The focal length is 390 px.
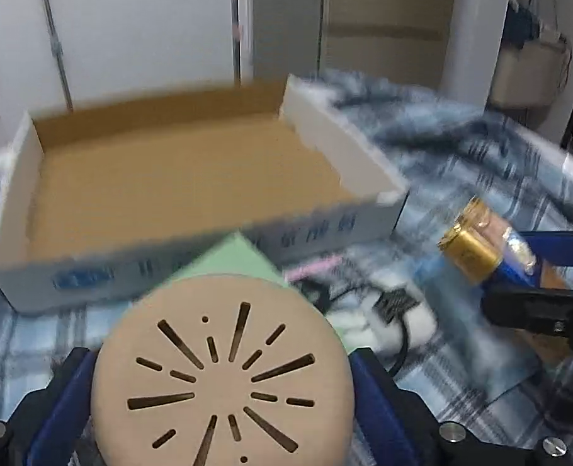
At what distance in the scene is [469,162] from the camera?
349 mm

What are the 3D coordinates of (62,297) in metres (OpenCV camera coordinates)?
(-0.116, 0.034, 0.176)

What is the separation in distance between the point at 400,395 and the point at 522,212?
28.0 cm

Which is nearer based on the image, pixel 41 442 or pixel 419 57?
pixel 41 442

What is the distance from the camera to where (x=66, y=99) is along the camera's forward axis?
3.686 ft

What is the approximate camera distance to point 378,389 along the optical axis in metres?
0.097

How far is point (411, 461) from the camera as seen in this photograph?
0.235ft

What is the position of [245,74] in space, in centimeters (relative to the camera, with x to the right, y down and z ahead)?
(-14.2, -62.2, 142.3)

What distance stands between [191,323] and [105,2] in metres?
1.298

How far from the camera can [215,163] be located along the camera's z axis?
0.984 feet

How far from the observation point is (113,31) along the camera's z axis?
107.0 cm

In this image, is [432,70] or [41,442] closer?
[41,442]

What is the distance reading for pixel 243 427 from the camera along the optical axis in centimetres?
9.2

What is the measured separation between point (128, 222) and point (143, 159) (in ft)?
0.250

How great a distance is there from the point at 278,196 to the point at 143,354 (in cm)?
18.8

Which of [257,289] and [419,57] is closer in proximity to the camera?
[257,289]

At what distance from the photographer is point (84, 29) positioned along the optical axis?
101.4cm
